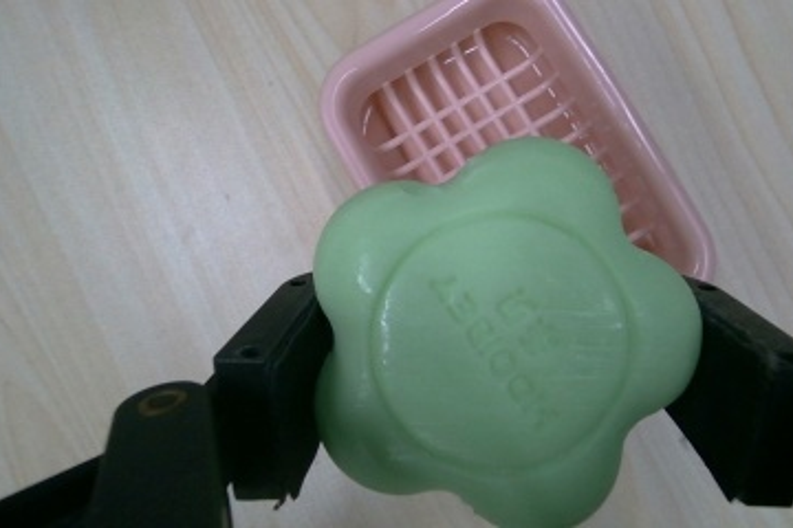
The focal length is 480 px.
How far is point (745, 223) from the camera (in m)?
0.175
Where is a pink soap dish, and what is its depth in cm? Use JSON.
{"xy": [483, 73], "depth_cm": 15.9}
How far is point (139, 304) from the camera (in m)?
0.179
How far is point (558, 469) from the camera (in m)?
0.070
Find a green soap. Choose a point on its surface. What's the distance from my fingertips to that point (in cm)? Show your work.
Where the fingertips would meet: at (484, 291), depth ~ 11.2 cm
Green soap: at (516, 324), depth ~ 7.0 cm
Forward = object depth - fingertip depth = 7.0 - 11.2 = -4.2 cm
Right of the fingertips ~ 0.1 cm
Down from the fingertips ~ 0.2 cm
Distance = sqrt(forward**2 + right**2 + down**2) = sqrt((-4.2)**2 + 0.1**2 + 0.2**2) = 4.2 cm
